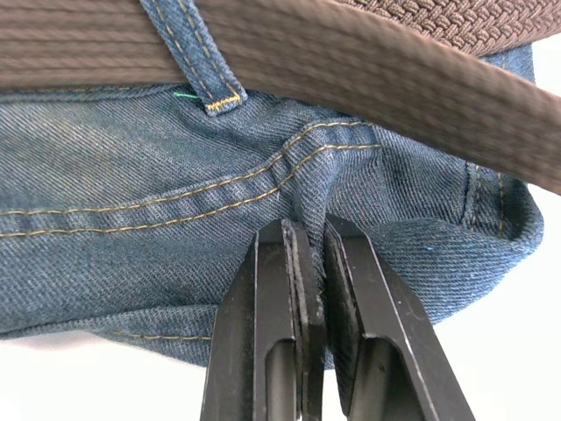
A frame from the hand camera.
Say the depth of pixel (x=361, y=173).
0.103 m.

Pixel (x=466, y=265) — depth?
0.082 m.

How far does pixel (x=466, y=265) sit from pixel (x=190, y=288)?
0.071 m.

How far is pixel (x=166, y=312) from me, looking through this camera?
0.090 m.

Where along the depth axis is pixel (x=107, y=128), counting from the camera?
0.101 m.

how far is it pixel (x=166, y=312) to pixel (x=107, y=128)
0.057 m.

How far away from the viewer does pixel (x=445, y=182) sit?
0.099 m.

depth of pixel (x=190, y=288)
0.093 m.

